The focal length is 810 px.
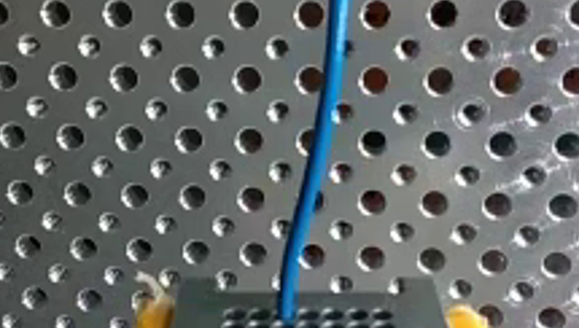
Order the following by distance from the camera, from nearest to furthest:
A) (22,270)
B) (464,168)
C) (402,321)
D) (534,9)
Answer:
1. (402,321)
2. (534,9)
3. (464,168)
4. (22,270)

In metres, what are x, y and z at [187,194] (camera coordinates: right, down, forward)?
(-0.035, 0.011, 0.276)

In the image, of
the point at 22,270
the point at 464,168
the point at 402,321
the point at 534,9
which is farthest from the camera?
the point at 22,270

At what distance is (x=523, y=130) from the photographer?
25.3 centimetres

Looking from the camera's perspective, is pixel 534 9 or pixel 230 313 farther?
pixel 534 9

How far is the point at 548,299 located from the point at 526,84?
73mm

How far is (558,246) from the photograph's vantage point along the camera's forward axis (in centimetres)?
26.2

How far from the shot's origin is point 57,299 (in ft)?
0.951

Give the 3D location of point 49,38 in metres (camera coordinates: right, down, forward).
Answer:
(-0.076, -0.040, 0.262)

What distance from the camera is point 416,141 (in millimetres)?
258

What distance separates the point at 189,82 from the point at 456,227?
100 mm

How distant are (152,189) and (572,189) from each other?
5.39 inches

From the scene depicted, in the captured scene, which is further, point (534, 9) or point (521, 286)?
point (521, 286)

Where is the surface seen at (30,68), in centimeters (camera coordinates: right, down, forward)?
(-8.4, -3.1, 26.6)

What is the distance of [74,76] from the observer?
0.889 feet

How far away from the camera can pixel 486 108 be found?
253 mm

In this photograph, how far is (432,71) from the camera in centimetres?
25.6

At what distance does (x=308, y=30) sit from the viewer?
252mm

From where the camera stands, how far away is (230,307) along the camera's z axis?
0.384ft

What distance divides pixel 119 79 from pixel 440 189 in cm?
11.0

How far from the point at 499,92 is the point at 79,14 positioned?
13.3cm

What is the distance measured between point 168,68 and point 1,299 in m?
0.108

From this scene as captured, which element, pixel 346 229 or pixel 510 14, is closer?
pixel 510 14
